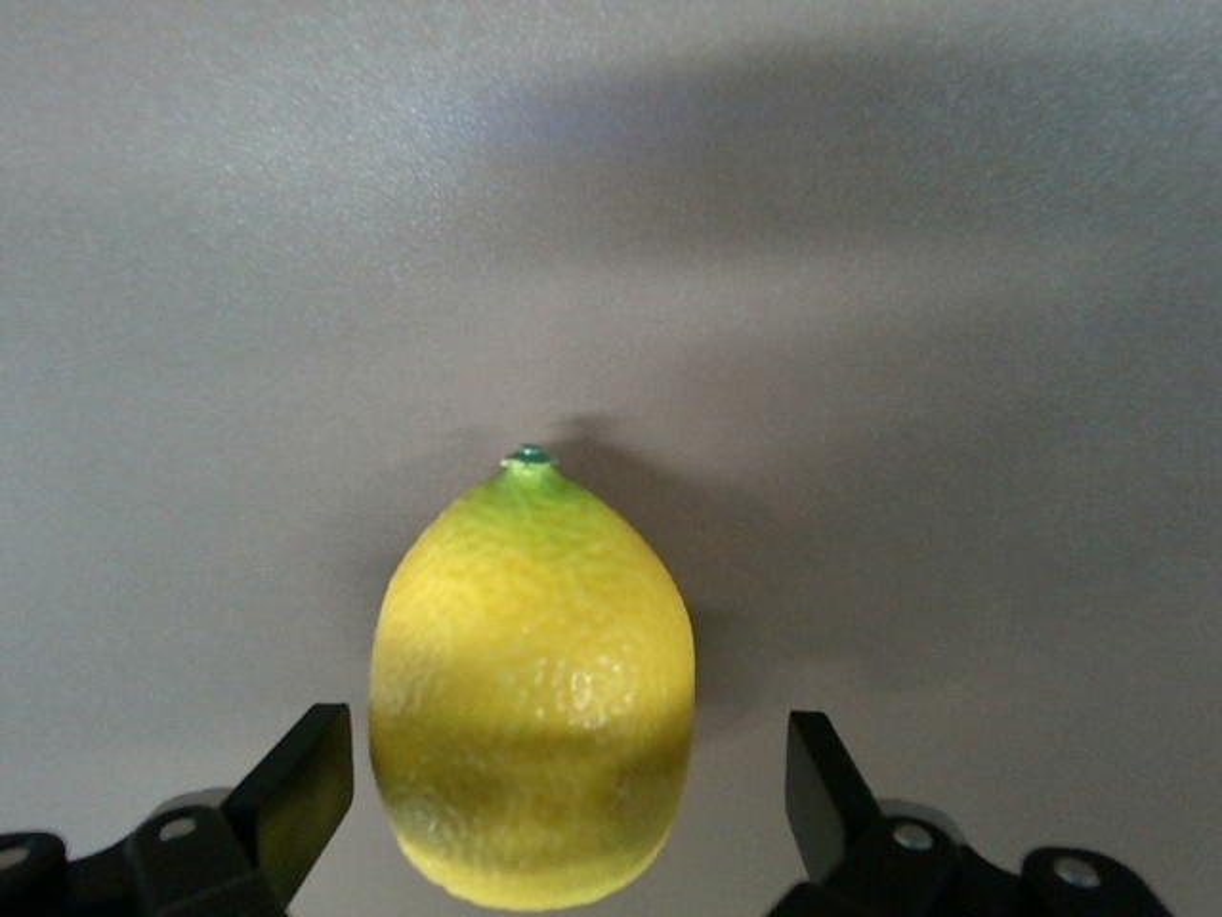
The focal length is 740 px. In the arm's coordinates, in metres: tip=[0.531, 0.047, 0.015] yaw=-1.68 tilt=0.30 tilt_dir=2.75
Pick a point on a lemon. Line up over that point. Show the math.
Lemon: at (533, 690)
Going straight down, the gripper lands at: (581, 692)
Error right in the image ≈ 0.001 m
Error up in the image ≈ 0.044 m
Image right, in the arm's axes = (cos(yaw), sin(yaw)) = (cos(-1.68), sin(-1.68)) = (-0.109, -0.994)
Image up, in the arm's axes = (-sin(yaw), cos(yaw)) = (0.994, -0.109)
Move = error right × image right + error up × image up = 0.001 × (-0.109, -0.994) + 0.044 × (0.994, -0.109) = (0.044, -0.006) m
Target = tip + move = (0.531, 0.047) + (0.044, -0.006) = (0.575, 0.041) m
Distance to move = √(0.044² + (-0.006)²) = 0.044 m
Lined up already (within 0.02 m)? 0.044 ≥ 0.02, so no
